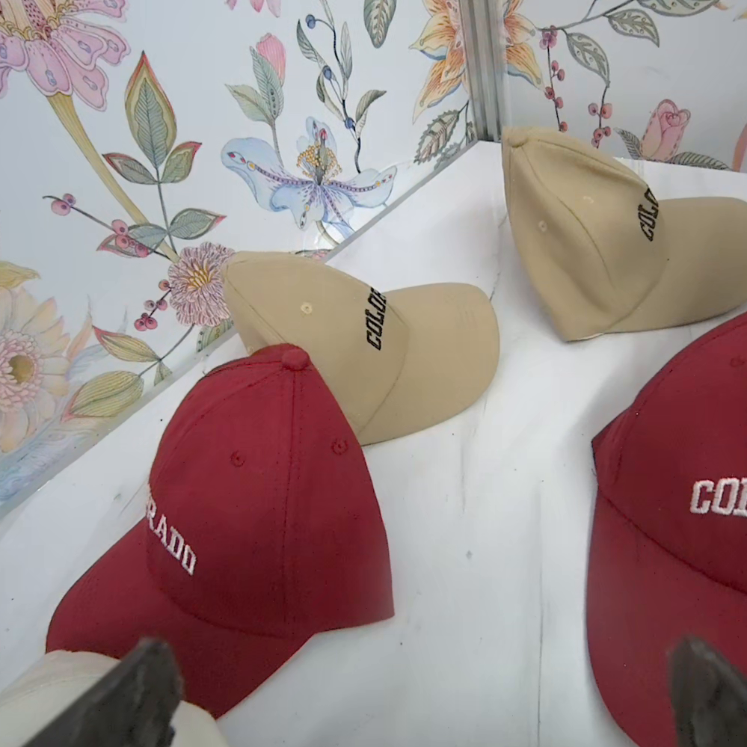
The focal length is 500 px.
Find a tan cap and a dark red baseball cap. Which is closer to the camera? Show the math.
Tan cap: at (633, 262), depth ≈ 39.8 cm
Dark red baseball cap: at (249, 564), depth ≈ 26.0 cm
Compare the depths: 26.0 < 39.8
Closer to the camera: dark red baseball cap
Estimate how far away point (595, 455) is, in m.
0.325
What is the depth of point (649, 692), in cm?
22.5
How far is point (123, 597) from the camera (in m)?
0.298
